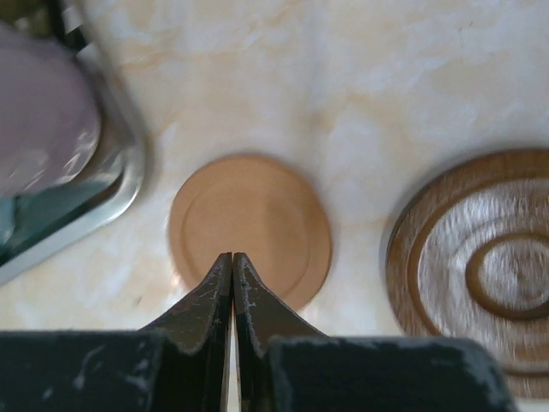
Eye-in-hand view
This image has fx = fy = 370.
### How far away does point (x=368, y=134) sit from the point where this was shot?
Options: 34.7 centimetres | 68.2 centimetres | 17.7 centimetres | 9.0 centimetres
17.7 centimetres

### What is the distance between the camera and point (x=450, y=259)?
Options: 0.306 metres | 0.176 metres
0.176 metres

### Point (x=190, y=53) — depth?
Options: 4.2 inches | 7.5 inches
7.5 inches

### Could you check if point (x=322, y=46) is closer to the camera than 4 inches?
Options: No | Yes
No

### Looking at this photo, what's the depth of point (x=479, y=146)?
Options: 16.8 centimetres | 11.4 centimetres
16.8 centimetres

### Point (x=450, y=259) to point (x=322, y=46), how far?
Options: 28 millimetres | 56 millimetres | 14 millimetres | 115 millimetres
115 millimetres

